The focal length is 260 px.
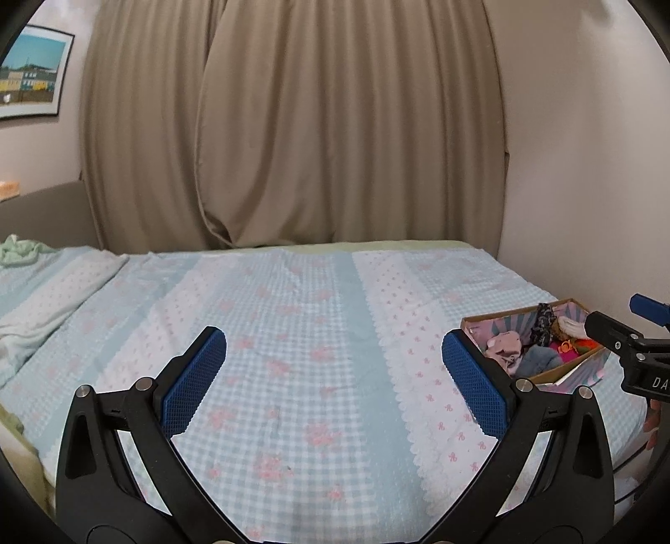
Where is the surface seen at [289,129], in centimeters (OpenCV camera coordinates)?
(-17.7, -50.1, 91.6)

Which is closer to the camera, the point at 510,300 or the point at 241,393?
the point at 241,393

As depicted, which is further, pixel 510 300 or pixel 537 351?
pixel 510 300

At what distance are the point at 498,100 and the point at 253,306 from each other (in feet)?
4.206

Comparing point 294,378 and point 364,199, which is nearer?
point 294,378

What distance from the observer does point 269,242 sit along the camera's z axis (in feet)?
3.370

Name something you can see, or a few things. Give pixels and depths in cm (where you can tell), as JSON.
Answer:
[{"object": "light blue checked cover", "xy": [293, 356], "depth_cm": 46.6}, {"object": "green cloth", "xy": [21, 253]}]

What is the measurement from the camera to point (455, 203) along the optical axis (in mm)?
1116

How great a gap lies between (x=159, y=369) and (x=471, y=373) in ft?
1.744

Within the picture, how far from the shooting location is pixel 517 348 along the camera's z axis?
0.331 meters

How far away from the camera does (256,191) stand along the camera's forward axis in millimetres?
972

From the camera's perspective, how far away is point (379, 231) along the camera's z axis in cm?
112.0

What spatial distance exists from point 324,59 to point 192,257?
972 mm

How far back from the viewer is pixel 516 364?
327mm

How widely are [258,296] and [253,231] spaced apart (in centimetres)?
43.1

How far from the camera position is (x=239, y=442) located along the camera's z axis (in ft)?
0.913

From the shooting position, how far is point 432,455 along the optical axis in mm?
254

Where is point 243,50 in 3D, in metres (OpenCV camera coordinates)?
(-0.368, -0.832, 0.739)
